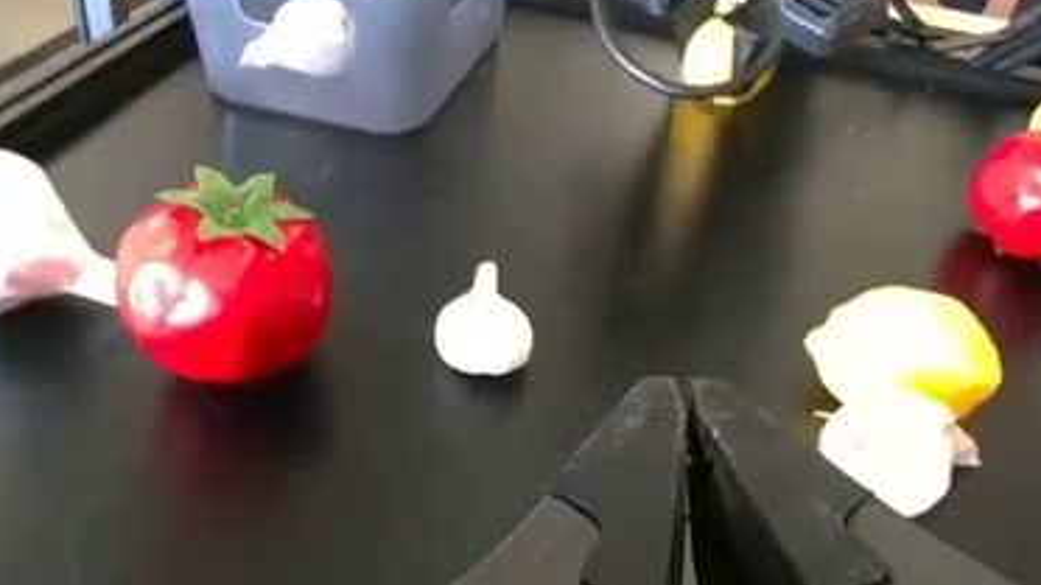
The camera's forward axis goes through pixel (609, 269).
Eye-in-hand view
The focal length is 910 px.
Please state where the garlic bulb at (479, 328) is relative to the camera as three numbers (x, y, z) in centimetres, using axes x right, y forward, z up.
(-4.6, 32.8, -2.2)
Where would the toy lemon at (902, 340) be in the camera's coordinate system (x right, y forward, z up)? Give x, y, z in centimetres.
(10.6, 32.6, -2.6)
